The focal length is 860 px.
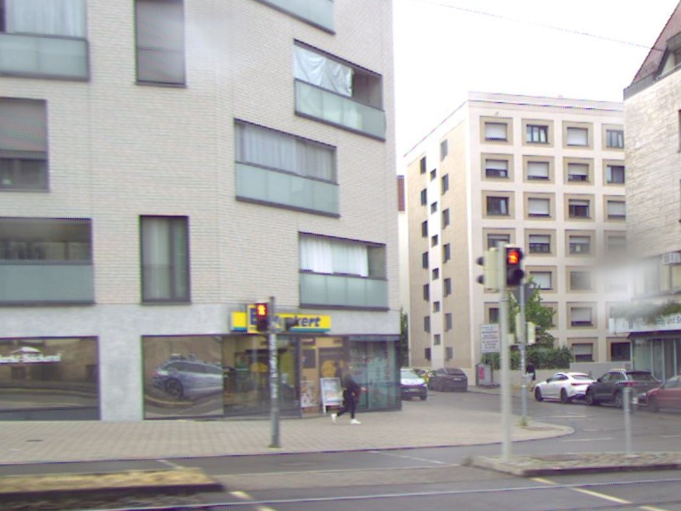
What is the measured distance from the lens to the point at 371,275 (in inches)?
1173

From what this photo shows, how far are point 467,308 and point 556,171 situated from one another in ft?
41.6

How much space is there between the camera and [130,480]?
954 centimetres

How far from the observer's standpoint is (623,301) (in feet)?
137

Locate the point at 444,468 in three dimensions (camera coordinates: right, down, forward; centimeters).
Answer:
(128, 252, 1035)

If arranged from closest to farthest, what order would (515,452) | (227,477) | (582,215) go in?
(227,477) < (515,452) < (582,215)

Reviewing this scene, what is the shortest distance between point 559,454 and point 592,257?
58.3 meters

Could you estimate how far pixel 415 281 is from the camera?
80.0 metres

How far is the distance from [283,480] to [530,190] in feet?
197

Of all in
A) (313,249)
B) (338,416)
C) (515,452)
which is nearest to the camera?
(515,452)

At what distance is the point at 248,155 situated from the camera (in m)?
25.9

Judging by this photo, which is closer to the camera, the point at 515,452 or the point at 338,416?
the point at 515,452

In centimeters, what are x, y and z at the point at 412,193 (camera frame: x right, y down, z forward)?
(689, -551, 8076)

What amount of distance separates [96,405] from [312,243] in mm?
9426

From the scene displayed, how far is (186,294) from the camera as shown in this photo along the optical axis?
24323 millimetres

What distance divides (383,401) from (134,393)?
6981 mm

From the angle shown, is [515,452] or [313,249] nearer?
[515,452]

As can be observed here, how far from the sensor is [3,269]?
23.5 m

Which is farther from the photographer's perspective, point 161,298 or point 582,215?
point 582,215

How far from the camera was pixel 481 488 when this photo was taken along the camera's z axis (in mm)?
8851

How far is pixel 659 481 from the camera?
31.3ft

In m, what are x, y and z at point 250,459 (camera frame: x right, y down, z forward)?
(-1.11, 2.46, 10.75)

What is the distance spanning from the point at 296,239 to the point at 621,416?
15.9 meters
